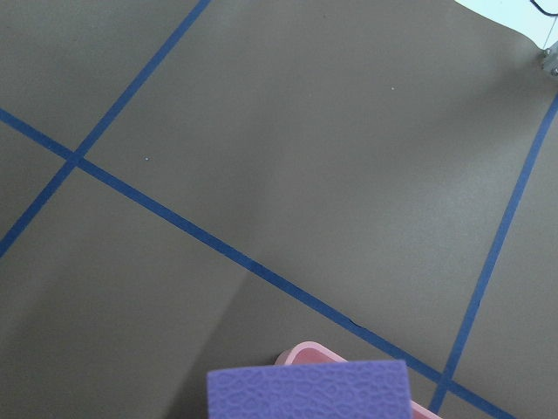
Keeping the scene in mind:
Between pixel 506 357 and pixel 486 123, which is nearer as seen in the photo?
pixel 506 357

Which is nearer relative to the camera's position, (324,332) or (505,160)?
(324,332)

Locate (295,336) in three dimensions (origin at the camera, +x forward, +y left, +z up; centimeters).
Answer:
(36.6, -1.5, -11.3)

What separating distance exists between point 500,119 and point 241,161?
292mm

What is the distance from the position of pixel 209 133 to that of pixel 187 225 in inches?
3.78

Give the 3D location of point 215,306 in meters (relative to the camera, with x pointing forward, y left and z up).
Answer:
(0.365, 0.057, -0.086)

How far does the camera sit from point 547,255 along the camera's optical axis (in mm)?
416

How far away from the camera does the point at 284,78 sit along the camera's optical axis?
1.414ft

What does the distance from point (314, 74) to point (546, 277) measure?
31.8cm

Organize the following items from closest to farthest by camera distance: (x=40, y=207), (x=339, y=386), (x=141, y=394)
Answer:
(x=339, y=386)
(x=141, y=394)
(x=40, y=207)

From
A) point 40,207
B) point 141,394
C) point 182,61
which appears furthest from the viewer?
point 182,61

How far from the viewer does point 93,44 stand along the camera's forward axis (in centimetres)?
41.5

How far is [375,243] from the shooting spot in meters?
0.40

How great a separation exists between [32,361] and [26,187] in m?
0.15

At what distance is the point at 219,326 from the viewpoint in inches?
14.21

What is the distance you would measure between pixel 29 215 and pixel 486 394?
450 mm

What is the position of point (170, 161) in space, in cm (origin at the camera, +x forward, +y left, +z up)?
(39.4, 10.5, 4.8)

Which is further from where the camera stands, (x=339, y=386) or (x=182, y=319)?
(x=182, y=319)

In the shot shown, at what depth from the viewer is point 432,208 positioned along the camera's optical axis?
16.29 inches

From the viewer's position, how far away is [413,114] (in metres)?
0.44

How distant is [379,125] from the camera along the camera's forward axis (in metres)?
0.43

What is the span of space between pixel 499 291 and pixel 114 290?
0.37 m

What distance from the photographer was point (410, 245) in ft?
1.31
